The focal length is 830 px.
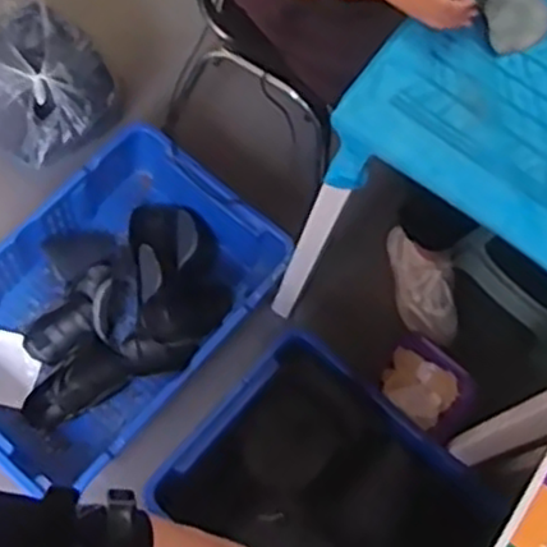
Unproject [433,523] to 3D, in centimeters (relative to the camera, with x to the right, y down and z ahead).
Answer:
(28.0, 44.5, 154.2)

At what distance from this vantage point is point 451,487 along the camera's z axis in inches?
60.33

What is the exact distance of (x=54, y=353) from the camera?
164.9 cm

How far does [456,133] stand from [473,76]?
9.5cm

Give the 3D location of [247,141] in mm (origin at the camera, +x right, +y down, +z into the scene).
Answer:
(-63, -304, 1894)

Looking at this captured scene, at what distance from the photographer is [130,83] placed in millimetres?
2013

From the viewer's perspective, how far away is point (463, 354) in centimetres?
178.5

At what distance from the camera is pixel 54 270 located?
5.739 ft

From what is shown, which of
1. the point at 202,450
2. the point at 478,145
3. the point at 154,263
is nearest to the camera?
the point at 478,145

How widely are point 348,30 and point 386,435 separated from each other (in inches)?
27.86

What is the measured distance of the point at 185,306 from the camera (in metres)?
1.696

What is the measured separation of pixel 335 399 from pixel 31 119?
796mm

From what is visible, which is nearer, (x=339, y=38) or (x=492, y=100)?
(x=492, y=100)

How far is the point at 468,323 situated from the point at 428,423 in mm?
234

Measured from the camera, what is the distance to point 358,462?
1.525m

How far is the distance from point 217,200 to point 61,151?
344mm

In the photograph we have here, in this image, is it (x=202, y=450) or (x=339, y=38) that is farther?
(x=202, y=450)

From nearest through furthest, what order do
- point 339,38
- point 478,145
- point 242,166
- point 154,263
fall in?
point 478,145
point 339,38
point 154,263
point 242,166

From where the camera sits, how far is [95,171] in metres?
1.684

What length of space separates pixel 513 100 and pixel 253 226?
71.1cm

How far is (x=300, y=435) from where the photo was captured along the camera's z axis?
1539mm

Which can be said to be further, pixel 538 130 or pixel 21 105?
pixel 21 105

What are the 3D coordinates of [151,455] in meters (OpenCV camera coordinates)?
(-0.255, 0.377, 1.710)
